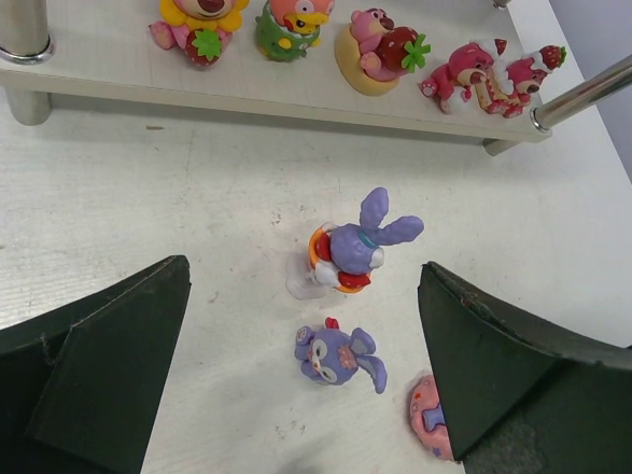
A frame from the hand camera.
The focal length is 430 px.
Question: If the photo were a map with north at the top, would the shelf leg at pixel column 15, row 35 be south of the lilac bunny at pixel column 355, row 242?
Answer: no

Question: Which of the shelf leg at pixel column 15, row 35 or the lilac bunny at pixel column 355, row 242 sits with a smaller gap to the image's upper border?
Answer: the shelf leg

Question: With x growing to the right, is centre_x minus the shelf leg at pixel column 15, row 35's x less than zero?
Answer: no

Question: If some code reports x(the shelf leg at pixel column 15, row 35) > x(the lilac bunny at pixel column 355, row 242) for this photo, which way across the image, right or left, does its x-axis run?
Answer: left

